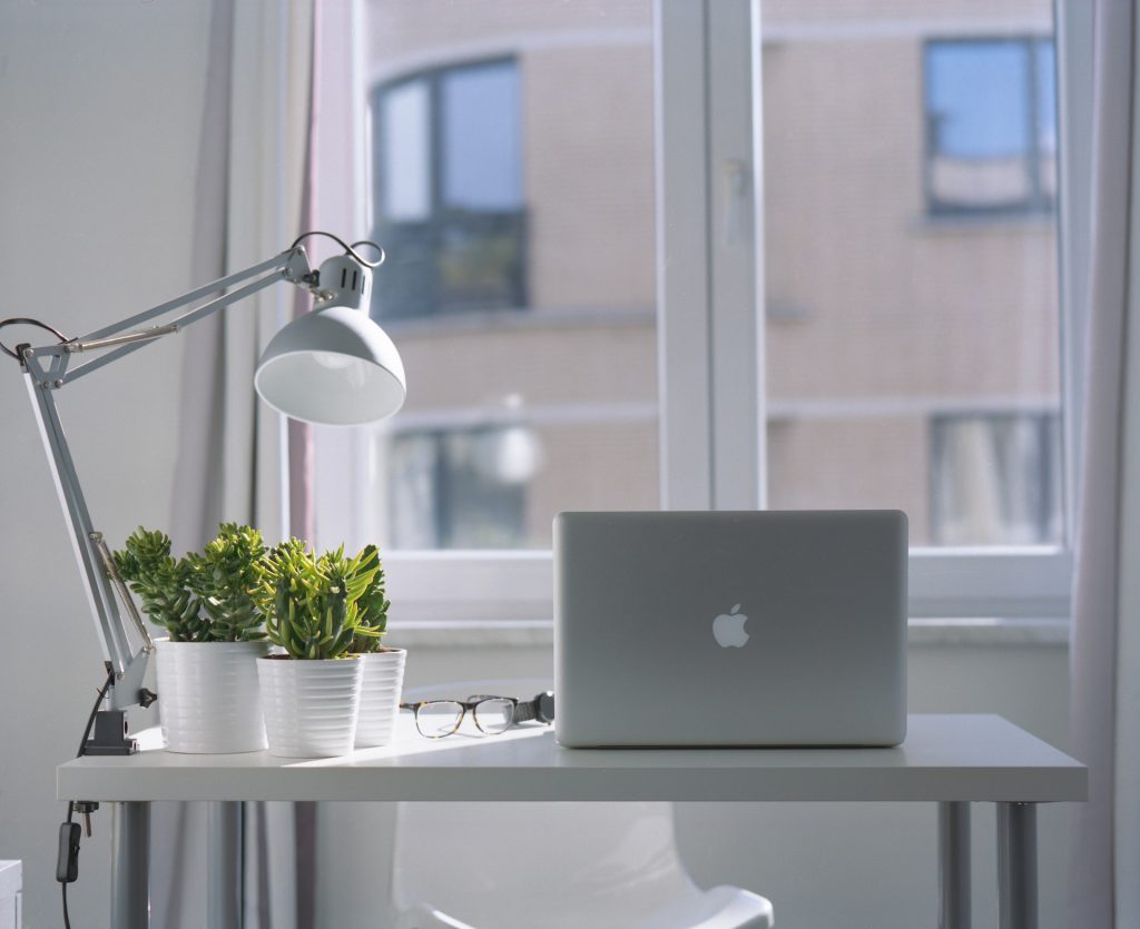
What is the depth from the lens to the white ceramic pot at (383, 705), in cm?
120.5
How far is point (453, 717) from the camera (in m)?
1.36
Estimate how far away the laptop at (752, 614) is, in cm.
114.6
